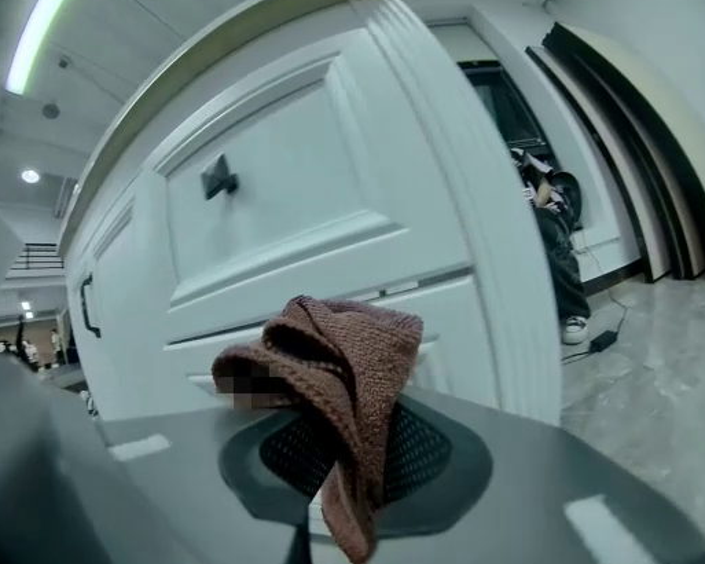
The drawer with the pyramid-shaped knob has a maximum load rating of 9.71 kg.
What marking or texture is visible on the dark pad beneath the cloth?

The dark pad has a grid-like pattern of small perforations or dimples.

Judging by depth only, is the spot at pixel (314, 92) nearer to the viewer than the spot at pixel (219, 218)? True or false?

true

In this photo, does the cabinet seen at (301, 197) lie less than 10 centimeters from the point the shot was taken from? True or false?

false

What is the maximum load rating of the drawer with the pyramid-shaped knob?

9.71 kg

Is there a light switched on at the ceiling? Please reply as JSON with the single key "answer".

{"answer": "yes"}

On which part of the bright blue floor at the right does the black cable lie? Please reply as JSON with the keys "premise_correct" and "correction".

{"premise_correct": false, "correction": "The floor at the right is grey, not bright blue."}

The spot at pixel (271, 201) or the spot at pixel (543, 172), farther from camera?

the spot at pixel (543, 172)

